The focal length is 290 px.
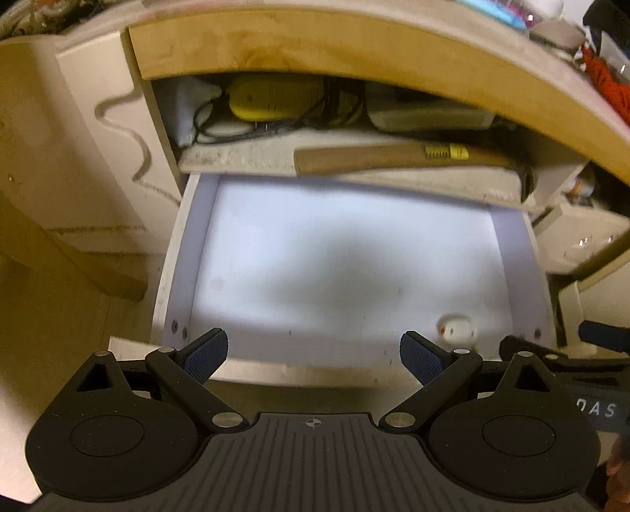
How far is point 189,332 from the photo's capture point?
11.46 inches

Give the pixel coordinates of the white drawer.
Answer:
(184, 276)

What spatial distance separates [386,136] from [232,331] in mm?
279

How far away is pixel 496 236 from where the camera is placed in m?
0.380

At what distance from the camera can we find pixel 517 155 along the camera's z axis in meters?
0.309

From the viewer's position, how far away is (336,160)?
0.870 feet

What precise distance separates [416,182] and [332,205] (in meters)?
0.118

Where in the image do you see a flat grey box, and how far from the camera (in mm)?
(429, 115), 283 mm

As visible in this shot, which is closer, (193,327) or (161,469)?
(161,469)

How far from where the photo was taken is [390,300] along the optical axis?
1.073 feet

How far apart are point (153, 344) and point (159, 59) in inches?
8.91

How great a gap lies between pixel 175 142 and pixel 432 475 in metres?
0.331

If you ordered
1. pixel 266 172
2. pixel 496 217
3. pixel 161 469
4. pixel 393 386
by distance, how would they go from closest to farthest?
pixel 161 469 → pixel 393 386 → pixel 266 172 → pixel 496 217

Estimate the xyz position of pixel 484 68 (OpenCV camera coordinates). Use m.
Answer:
(0.121, -0.138, 0.146)

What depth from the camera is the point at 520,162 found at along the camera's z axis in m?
0.306

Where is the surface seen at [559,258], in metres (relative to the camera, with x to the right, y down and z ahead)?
(0.414, -0.010, 0.364)

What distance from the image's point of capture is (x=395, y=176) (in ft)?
0.947

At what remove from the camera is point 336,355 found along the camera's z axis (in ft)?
0.978
